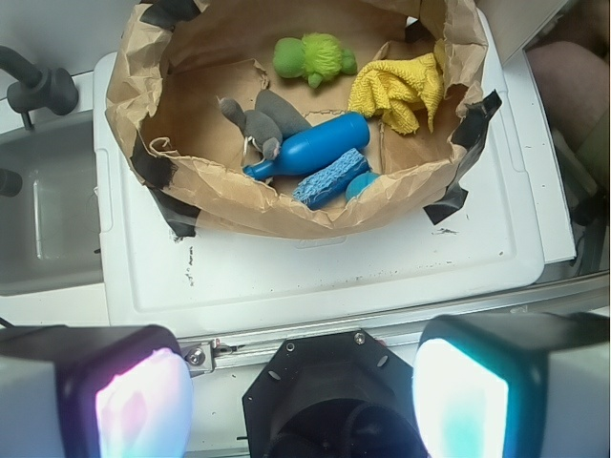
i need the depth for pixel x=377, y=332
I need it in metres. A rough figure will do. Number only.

0.28

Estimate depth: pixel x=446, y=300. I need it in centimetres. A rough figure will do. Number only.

28

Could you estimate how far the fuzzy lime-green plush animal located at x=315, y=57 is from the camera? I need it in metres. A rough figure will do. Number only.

0.27

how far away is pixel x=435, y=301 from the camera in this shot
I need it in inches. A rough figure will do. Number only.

11

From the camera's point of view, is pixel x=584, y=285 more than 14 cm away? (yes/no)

yes

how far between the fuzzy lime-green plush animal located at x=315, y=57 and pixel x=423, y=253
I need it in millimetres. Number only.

199

